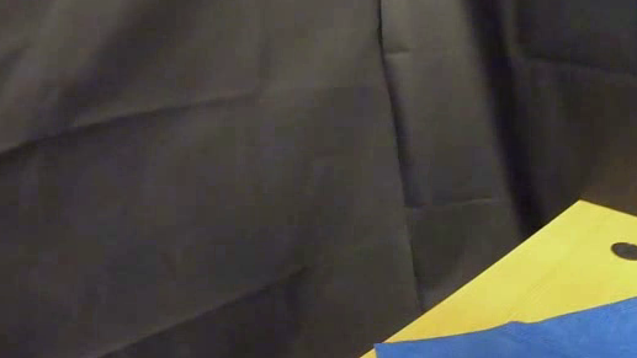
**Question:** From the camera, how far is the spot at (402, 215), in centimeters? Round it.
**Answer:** 79

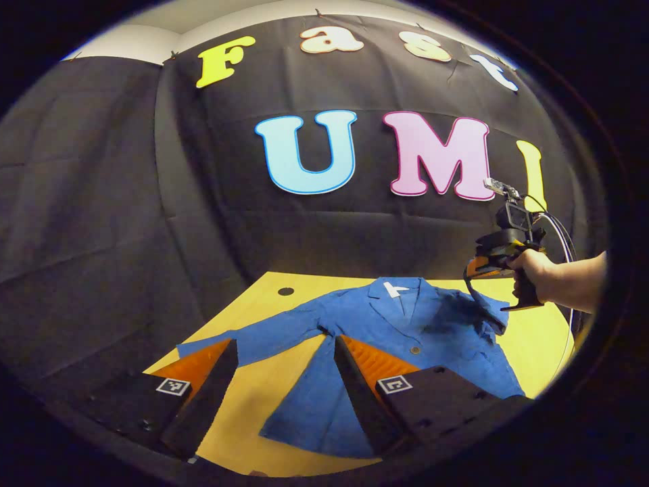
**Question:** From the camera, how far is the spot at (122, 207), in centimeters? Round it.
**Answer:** 50

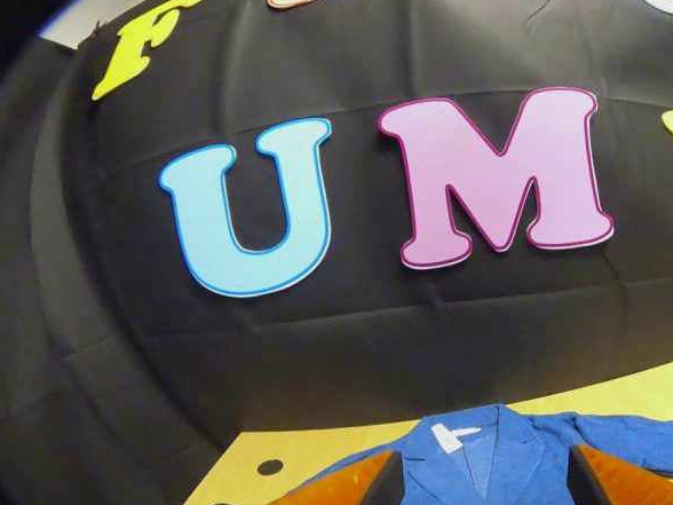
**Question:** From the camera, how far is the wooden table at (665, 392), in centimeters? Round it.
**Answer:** 39

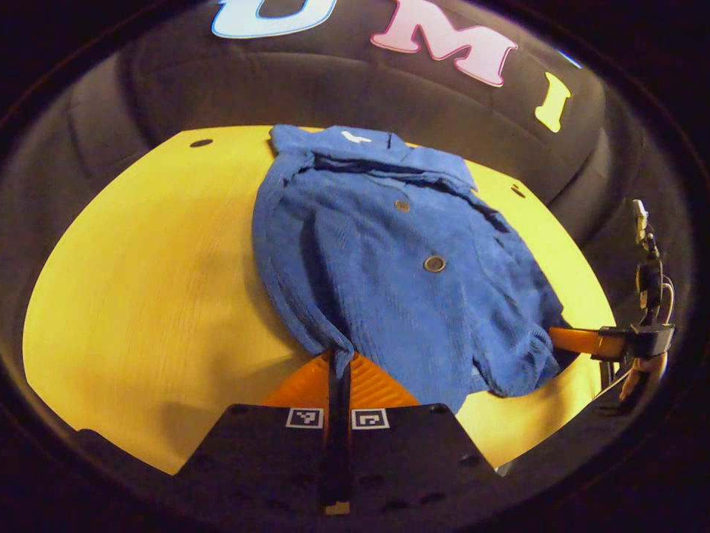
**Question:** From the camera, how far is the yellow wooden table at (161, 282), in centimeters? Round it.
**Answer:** 17

